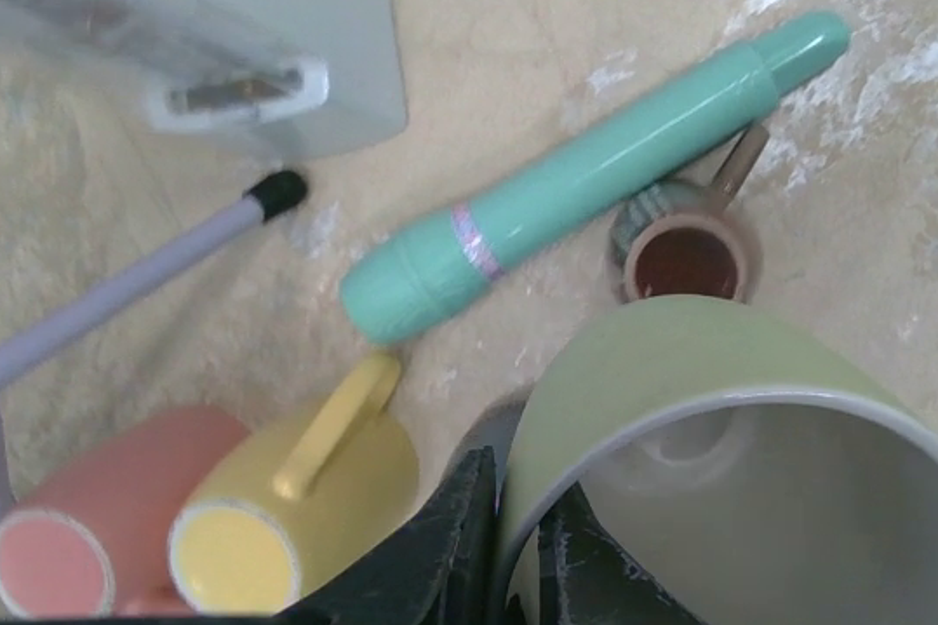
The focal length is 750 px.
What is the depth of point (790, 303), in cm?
33.6
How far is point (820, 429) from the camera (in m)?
0.176
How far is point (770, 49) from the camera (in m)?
0.290
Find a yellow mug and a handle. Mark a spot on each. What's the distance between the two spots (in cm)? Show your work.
Yellow mug: at (305, 497), depth ≈ 29.1 cm
Handle: at (361, 396), depth ≈ 31.6 cm
Gap across the image ≈ 4.1 cm
Depth gap = 31.6 − 29.1 = 2.5 cm
Straight-line distance = √(gap across the image² + depth gap²) = √(4.1² + 2.5²) = 4.8 cm
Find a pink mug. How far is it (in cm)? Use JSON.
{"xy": [79, 544], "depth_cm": 29.3}
